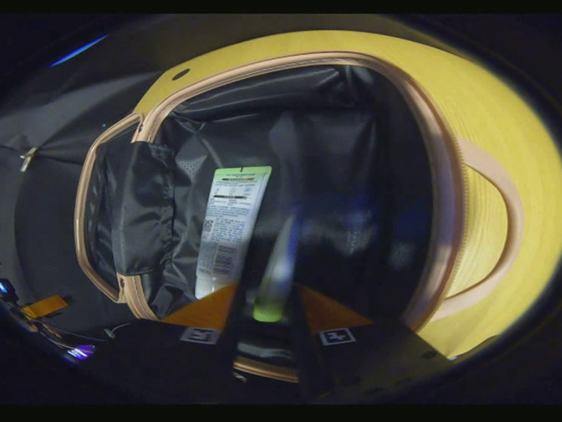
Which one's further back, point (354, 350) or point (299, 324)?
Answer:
point (299, 324)
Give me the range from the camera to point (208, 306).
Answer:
0.099 m
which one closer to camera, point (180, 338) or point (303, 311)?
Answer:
point (180, 338)
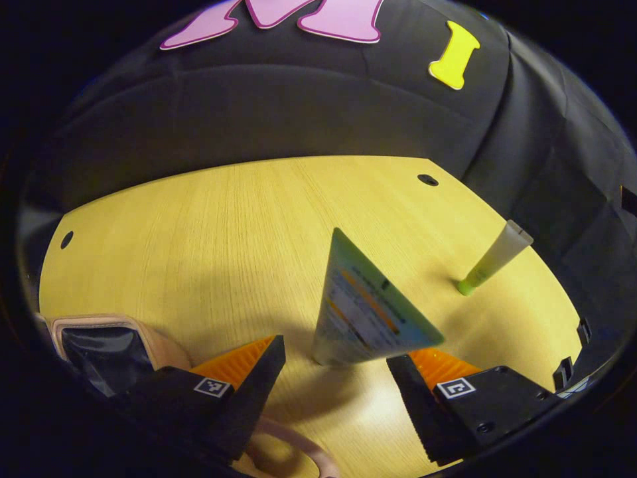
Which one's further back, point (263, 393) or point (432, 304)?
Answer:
point (432, 304)
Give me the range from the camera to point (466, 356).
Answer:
0.165 m
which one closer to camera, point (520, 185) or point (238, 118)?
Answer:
point (238, 118)
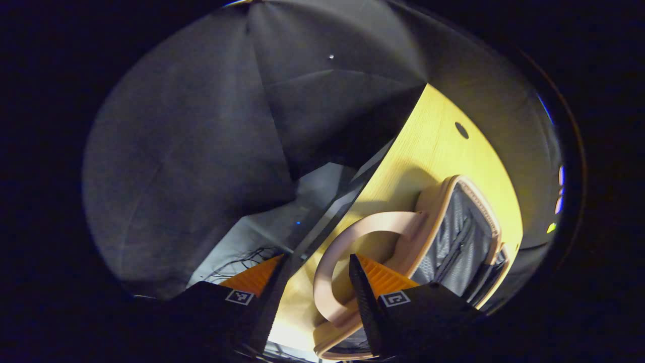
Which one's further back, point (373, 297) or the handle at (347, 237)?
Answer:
the handle at (347, 237)
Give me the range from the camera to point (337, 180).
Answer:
0.880 m
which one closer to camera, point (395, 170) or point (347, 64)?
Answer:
point (395, 170)
